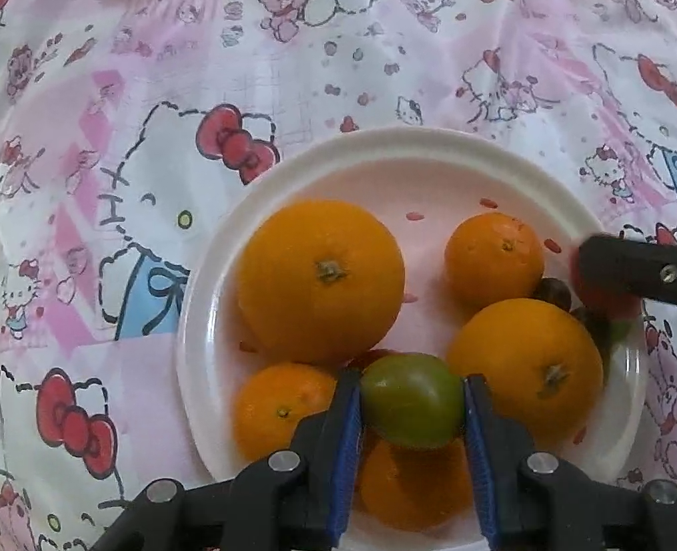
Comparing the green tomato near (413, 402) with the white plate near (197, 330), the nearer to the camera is the green tomato.
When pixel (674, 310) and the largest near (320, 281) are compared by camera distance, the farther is pixel (674, 310).
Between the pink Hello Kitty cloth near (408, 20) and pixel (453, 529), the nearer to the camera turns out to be pixel (453, 529).
